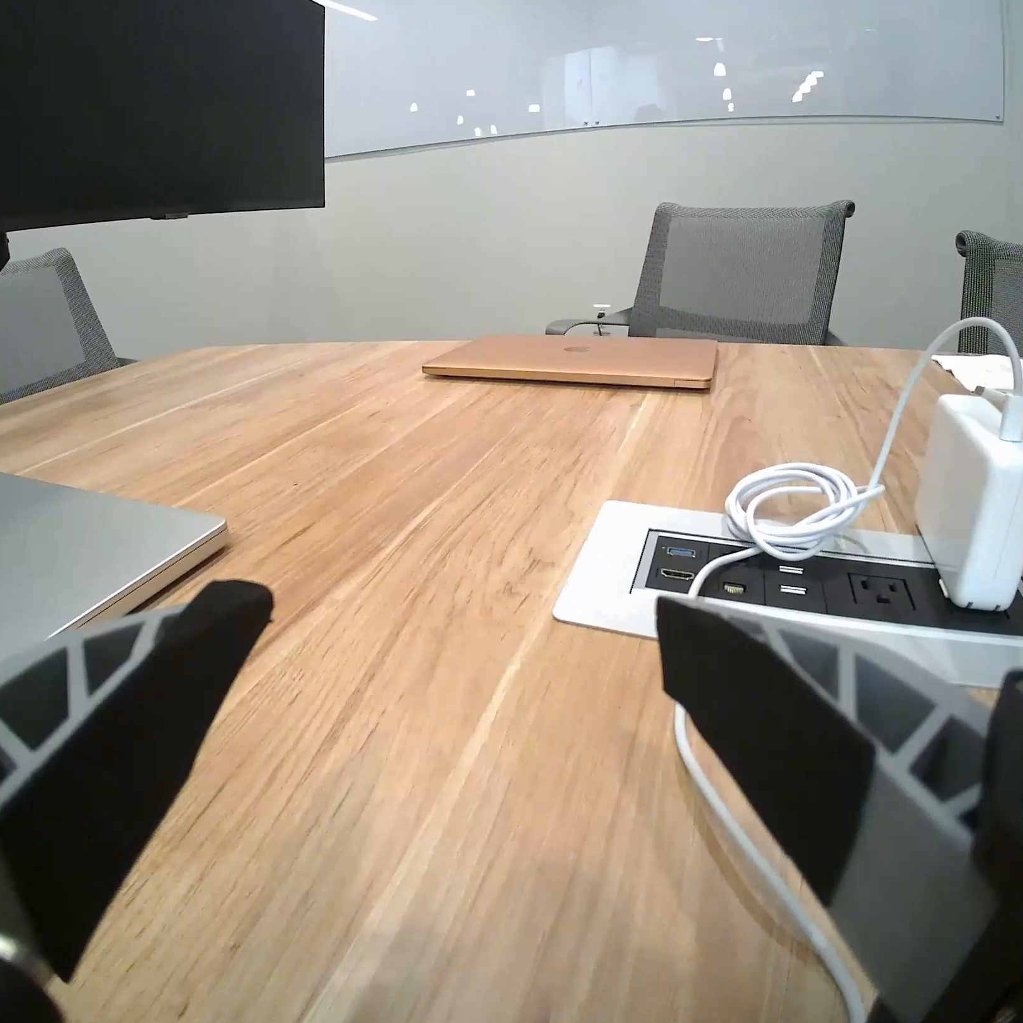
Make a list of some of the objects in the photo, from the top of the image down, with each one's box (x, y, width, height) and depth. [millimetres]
- gray mesh chair: [546, 200, 309, 144], 1173 mm
- rose gold laptop: [422, 335, 295, 55], 621 mm

